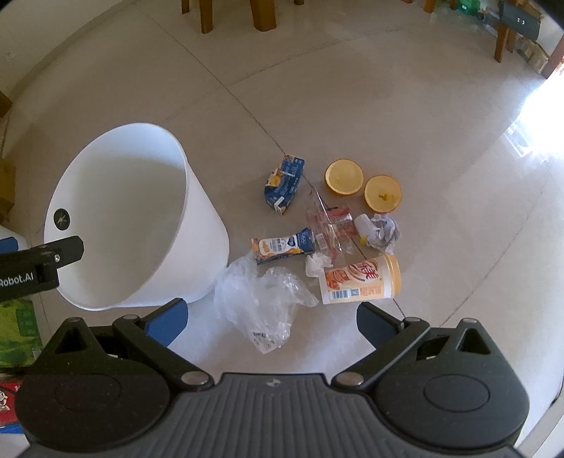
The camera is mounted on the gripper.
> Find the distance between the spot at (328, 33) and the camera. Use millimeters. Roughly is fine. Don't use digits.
six hundred thirty millimetres
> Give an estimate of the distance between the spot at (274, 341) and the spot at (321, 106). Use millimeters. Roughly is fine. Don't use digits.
five hundred twelve millimetres
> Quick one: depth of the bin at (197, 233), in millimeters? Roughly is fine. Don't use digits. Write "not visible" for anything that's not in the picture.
two hundred ninety-seven millimetres
